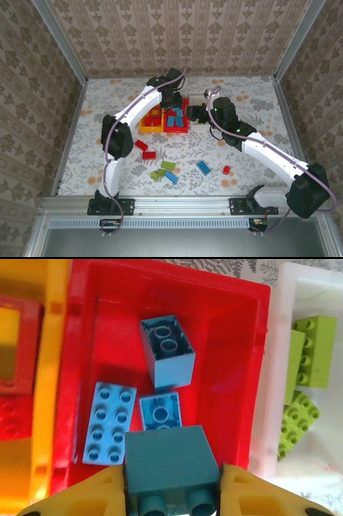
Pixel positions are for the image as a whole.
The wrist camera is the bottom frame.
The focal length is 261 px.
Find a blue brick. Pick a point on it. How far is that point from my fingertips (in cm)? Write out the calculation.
Where the fingertips would meet: pixel (172, 481), depth ≈ 9.4 cm
Blue brick: pixel (172, 469), depth ≈ 8.6 cm
Forward = object depth − fingertip depth = 8.6 − 9.4 = -0.8 cm
Right of the fingertips ≈ 0.0 cm
Down from the fingertips ≈ -0.7 cm
Distance = √(forward² + right² + down²) = √((-0.8)² + 0.0² + (-0.7)²) = 1.1 cm
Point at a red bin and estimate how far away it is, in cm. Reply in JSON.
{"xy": [231, 312], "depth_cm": 18.9}
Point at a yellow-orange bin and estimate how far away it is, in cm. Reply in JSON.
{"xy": [51, 326], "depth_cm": 13.5}
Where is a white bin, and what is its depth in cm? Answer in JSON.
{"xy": [272, 359], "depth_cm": 16.8}
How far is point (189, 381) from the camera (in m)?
0.217
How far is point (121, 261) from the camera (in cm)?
14.0
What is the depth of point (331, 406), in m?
0.251
